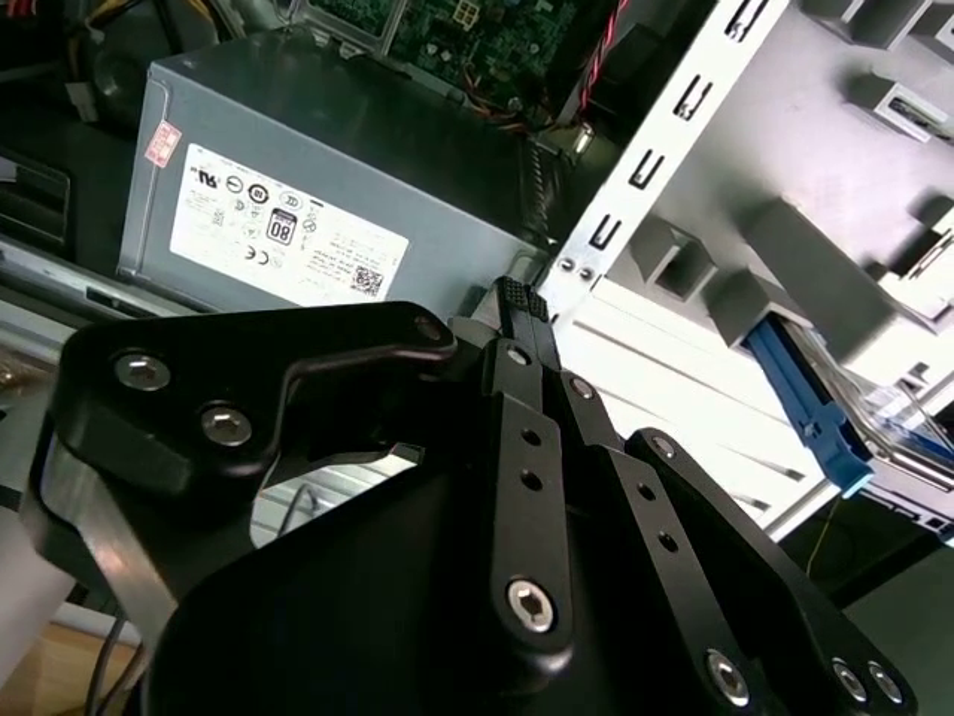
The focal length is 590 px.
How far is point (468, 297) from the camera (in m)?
0.215
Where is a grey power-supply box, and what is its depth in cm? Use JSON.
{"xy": [330, 224], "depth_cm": 20.3}
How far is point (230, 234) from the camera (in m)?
0.207
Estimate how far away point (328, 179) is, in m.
0.195
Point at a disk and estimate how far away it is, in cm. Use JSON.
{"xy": [813, 407], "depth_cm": 28.5}
